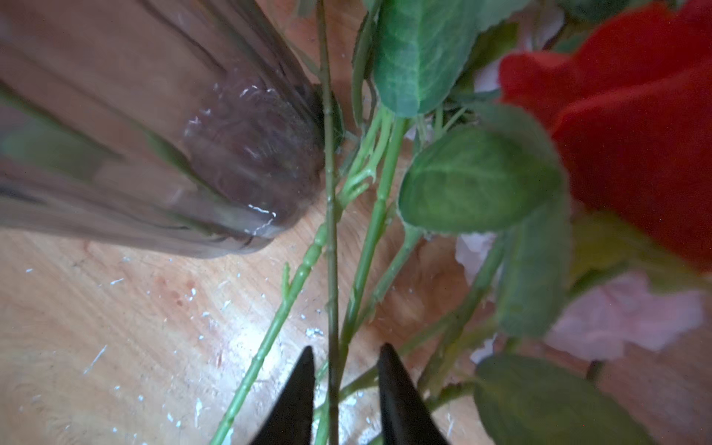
- Of the two, the point at (290, 93) and the point at (396, 316), which is closest to the camera?
a: the point at (290, 93) b: the point at (396, 316)
- a: the point at (290, 93)
- In terms of distance from the camera, by what margin does the point at (94, 379) exceed the point at (267, 201)?
a: 105mm b: 48mm c: 22mm d: 230mm
- b: 48mm
- Checking: how far is the point at (251, 377) from my camera right now?
a: 133mm b: 213mm c: 343mm d: 83mm
- a: 133mm
- distance camera the point at (356, 261)
a: 130mm b: 79mm
- a: 130mm
